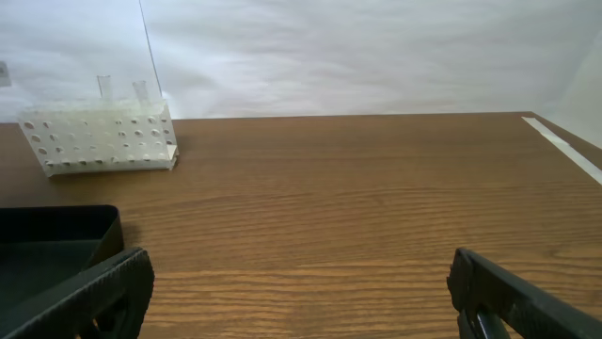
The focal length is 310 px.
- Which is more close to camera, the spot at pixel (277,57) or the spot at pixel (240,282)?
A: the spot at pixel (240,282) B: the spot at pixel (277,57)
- A
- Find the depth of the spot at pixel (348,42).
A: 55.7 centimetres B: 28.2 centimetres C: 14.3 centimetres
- A
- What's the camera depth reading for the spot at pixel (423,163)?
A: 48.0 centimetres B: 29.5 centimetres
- A
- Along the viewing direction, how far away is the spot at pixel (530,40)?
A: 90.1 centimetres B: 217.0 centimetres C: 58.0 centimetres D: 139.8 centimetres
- C
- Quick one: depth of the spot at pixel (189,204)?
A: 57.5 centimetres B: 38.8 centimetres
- B
